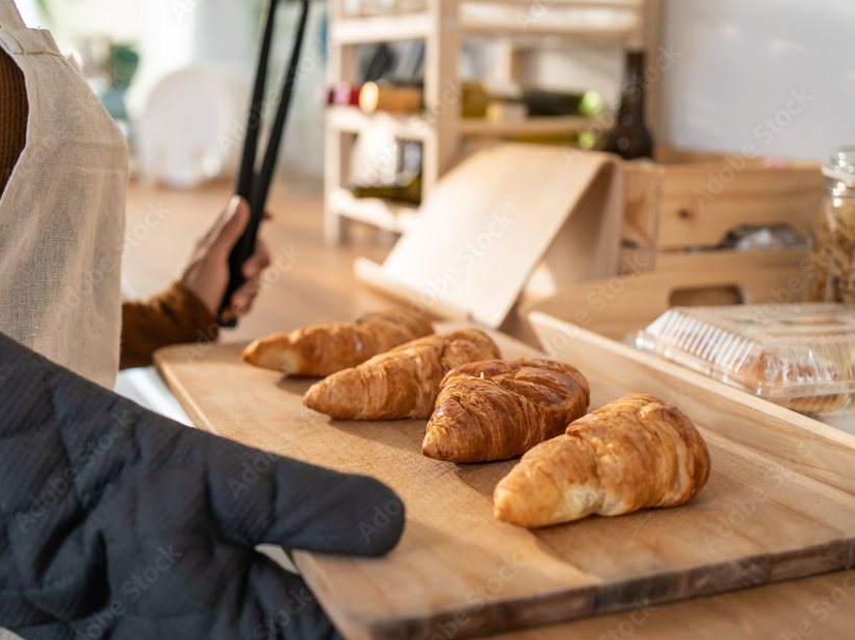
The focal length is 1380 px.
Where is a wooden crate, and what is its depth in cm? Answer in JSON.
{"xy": [711, 200], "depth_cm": 182.0}
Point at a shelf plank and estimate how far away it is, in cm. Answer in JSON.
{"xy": [549, 31], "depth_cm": 220.5}
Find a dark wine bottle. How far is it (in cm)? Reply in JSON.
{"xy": [630, 115], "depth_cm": 214.5}
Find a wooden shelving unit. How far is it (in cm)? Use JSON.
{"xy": [445, 81], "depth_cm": 221.0}
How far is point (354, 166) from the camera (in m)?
2.723
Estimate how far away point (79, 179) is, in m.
1.395
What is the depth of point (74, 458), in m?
1.199
